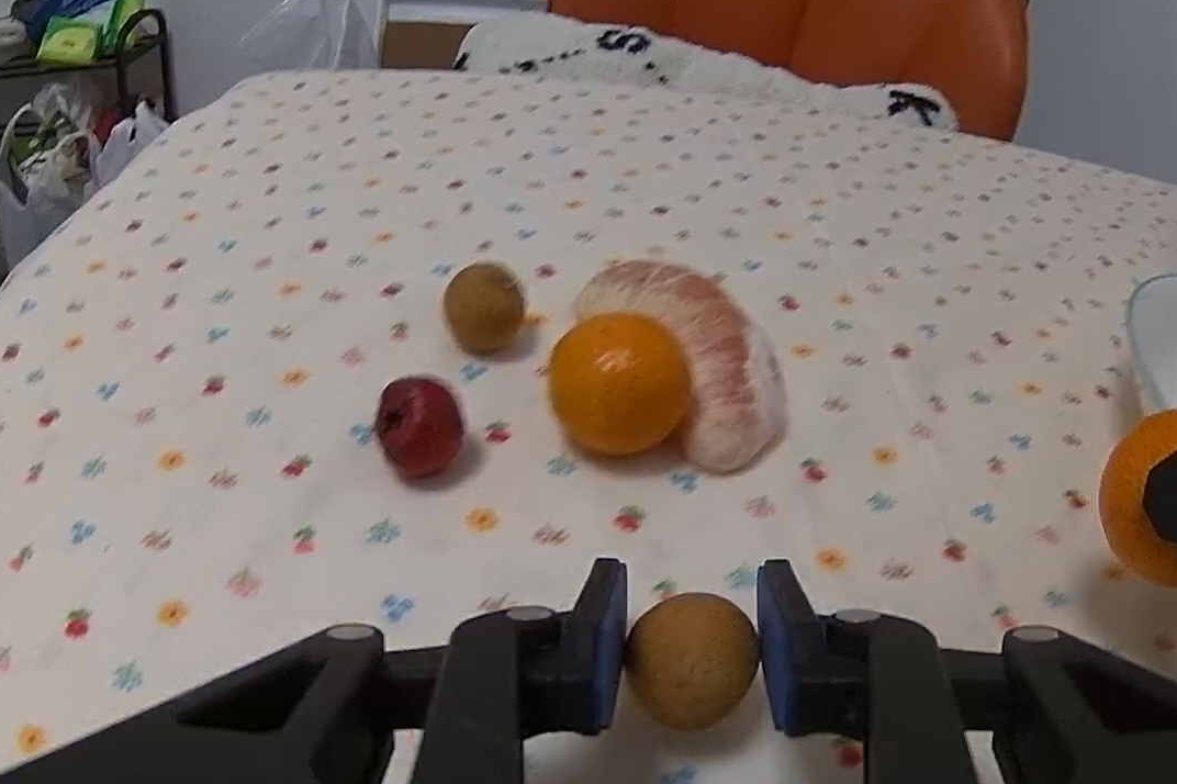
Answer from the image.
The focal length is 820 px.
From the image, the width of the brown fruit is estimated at 24 mm.
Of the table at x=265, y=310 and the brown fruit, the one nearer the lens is the brown fruit.
